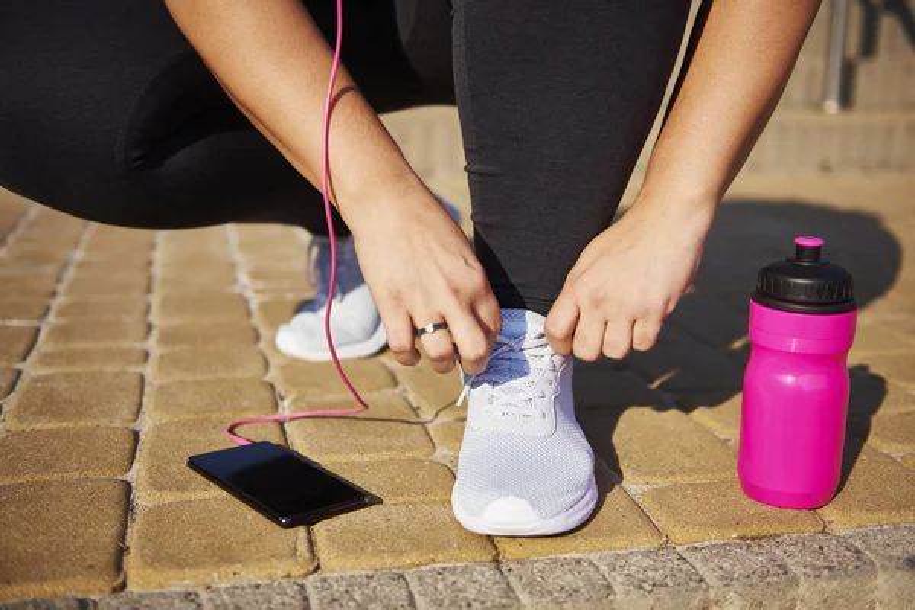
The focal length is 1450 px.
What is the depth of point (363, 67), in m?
1.197
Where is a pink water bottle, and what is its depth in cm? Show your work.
Pixel: (796, 380)
Endpoints: (784, 505), (809, 237)
Size in the image = √((809 − 784)² + (505 − 237)²) = 269 px
Physical size ≈ 17.5 cm
Depth = focal length × physical size / size in the image = 1450 × 17.5 / 269 = 94.3 cm
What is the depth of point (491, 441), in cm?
98.2
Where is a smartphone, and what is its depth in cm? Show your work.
Pixel: (281, 484)
Endpoints: (188, 458), (380, 502)
Size in the image = √((380 − 188)² + (502 − 458)²) = 197 px
Physical size ≈ 13.4 cm
Depth = focal length × physical size / size in the image = 1450 × 13.4 / 197 = 98.6 cm
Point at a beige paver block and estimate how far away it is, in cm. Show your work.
Pixel: (212, 546)
Endpoints: (130, 545), (310, 548)
Size in the image = √((310 − 130)² + (548 − 545)²) = 180 px
Physical size ≈ 11.3 cm
Depth = focal length × physical size / size in the image = 1450 × 11.3 / 180 = 91.0 cm
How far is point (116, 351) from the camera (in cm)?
128.2
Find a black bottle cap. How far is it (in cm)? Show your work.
Pixel: (805, 282)
Endpoints: (757, 279), (853, 287)
Size in the image = √((853 − 757)² + (287 − 279)²) = 96 px
Physical size ≈ 6.1 cm
Depth = focal length × physical size / size in the image = 1450 × 6.1 / 96 = 92.1 cm
